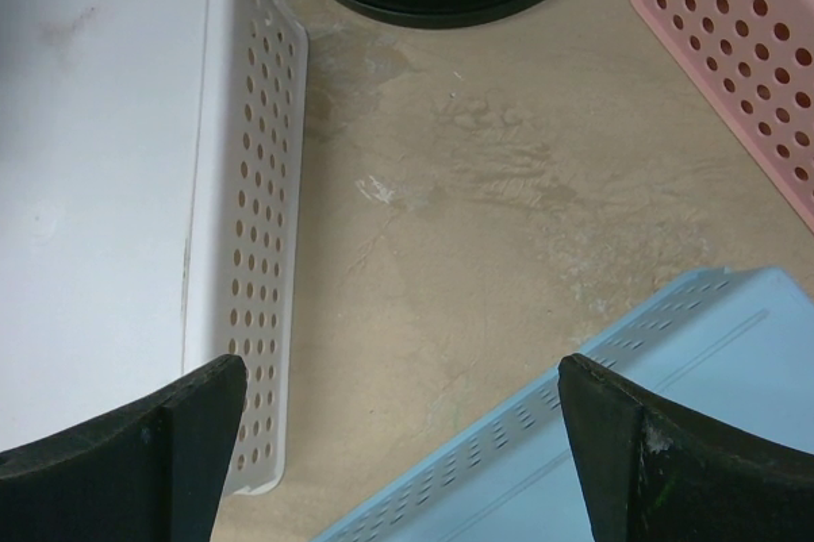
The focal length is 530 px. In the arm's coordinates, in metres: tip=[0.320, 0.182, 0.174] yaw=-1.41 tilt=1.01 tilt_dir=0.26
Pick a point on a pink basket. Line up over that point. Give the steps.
Pink basket: pixel (749, 38)
Going straight down, the gripper lands at: (448, 368)
Error right in the image ≈ 0.150 m
Error up in the image ≈ 0.155 m
Image right, in the arm's axes = (cos(yaw), sin(yaw)) = (cos(-1.41), sin(-1.41)) = (0.160, -0.987)
Image up, in the arm's axes = (-sin(yaw), cos(yaw)) = (0.987, 0.160)
Move = error right · image right + error up · image up = 0.150 · (0.160, -0.987) + 0.155 · (0.987, 0.160) = (0.177, -0.123) m
Target = tip + move = (0.320, 0.182) + (0.177, -0.123) = (0.497, 0.059) m
Length of the move = √(0.177² + (-0.123)²) = 0.216 m
Lined up before the move (within 0.02 m)? 0.216 ≥ 0.02, so no
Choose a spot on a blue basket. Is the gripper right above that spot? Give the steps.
Blue basket: pixel (479, 538)
Going straight down, the gripper lands at: (448, 368)
Error right in the image ≈ 0.019 m
Error up in the image ≈ -0.070 m
Image right, in the arm's axes = (cos(yaw), sin(yaw)) = (cos(-1.41), sin(-1.41)) = (0.160, -0.987)
Image up, in the arm's axes = (-sin(yaw), cos(yaw)) = (0.987, 0.160)
Move = error right · image right + error up · image up = 0.019 · (0.160, -0.987) + (-0.070) · (0.987, 0.160) = (-0.066, -0.030) m
Target = tip + move = (0.320, 0.182) + (-0.066, -0.030) = (0.254, 0.152) m
Length of the move = √((-0.066)² + (-0.030)²) = 0.072 m
Lined up (within 0.02 m)? 0.072 ≥ 0.02, so no
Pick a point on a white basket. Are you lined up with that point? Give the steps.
White basket: pixel (133, 143)
Going straight down, the gripper lands at: (448, 368)
Error right in the image ≈ -0.141 m
Error up in the image ≈ 0.105 m
Image right, in the arm's axes = (cos(yaw), sin(yaw)) = (cos(-1.41), sin(-1.41)) = (0.160, -0.987)
Image up, in the arm's axes = (-sin(yaw), cos(yaw)) = (0.987, 0.160)
Move = error right · image right + error up · image up = -0.141 · (0.160, -0.987) + 0.105 · (0.987, 0.160) = (0.081, 0.156) m
Target = tip + move = (0.320, 0.182) + (0.081, 0.156) = (0.401, 0.338) m
Length of the move = √(0.081² + 0.156²) = 0.176 m
Lined up (within 0.02 m)? 0.176 ≥ 0.02, so no
